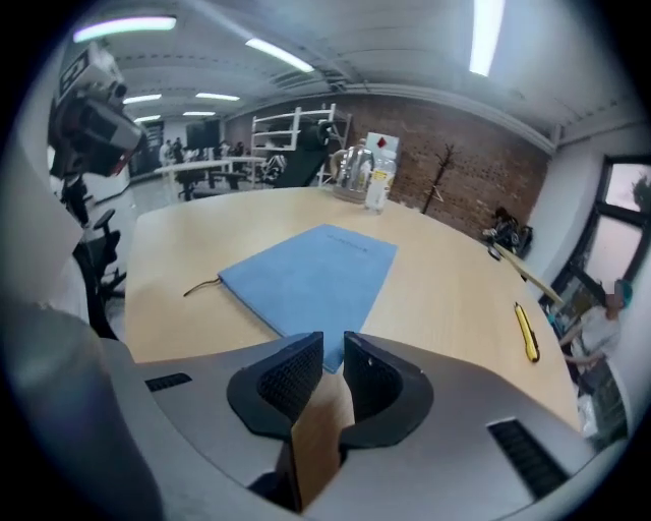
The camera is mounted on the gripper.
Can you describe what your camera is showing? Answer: My gripper is over a light wooden table with a blue notebook, a yellow cutter, a clear bottle and a shiny metal container on it, in a room with a brick wall and a person sitting by the window.
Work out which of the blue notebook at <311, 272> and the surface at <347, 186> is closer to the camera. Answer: Looking at the blue notebook at <311, 272> and the surface at <347, 186>, the camera sits closer to the blue notebook at <311, 272>.
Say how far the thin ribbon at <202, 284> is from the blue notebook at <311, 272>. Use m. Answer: Straight-line distance, the thin ribbon at <202, 284> to the blue notebook at <311, 272>: 0.131 m.
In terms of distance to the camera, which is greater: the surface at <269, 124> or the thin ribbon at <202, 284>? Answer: Between the surface at <269, 124> and the thin ribbon at <202, 284>, the more distant from the lens is the surface at <269, 124>.
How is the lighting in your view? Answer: Bright, from ceiling lights and a window
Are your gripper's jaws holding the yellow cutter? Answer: No, the yellow cutter is lying on the table.
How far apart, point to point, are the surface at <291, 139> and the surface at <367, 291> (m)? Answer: The straight-line distance between the surface at <291, 139> and the surface at <367, 291> is 4.258 m.
